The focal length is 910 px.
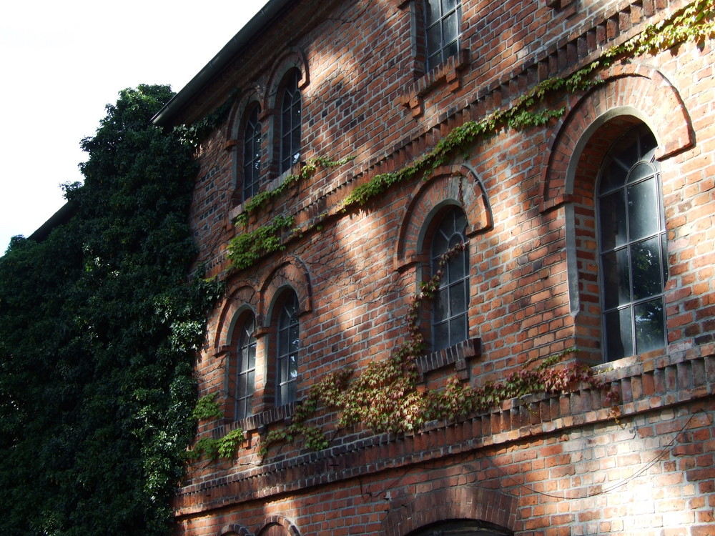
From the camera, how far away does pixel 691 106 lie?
263 inches

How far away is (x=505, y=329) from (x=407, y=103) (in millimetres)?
3119

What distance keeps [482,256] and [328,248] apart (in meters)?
2.90

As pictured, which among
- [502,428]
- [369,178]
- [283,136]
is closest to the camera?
[502,428]

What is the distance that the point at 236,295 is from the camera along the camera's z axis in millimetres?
12797

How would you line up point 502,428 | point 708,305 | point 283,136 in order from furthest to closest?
point 283,136 > point 502,428 > point 708,305

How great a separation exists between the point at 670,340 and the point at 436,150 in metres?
3.52

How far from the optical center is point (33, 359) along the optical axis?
631 inches

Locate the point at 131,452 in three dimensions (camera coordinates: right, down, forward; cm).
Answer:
(-330, 270, 1327)

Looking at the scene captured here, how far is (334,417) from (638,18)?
5.21m

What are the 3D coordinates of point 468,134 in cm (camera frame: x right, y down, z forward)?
(108, -130, 882)

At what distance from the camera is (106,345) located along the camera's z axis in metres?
14.7

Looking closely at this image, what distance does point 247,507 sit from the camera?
444 inches

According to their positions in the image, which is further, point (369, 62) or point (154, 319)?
point (154, 319)

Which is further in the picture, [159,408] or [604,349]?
[159,408]

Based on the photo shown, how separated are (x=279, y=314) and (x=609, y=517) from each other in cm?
626

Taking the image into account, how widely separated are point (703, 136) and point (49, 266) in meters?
13.5

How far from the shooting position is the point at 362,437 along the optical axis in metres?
9.45

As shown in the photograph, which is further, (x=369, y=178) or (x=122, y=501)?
(x=122, y=501)

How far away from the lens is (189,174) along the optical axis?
1495 centimetres

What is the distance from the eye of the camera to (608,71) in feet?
24.5

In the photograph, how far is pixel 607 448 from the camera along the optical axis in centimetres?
673

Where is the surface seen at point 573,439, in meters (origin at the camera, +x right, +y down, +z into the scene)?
(1.67, 1.33, 7.03)
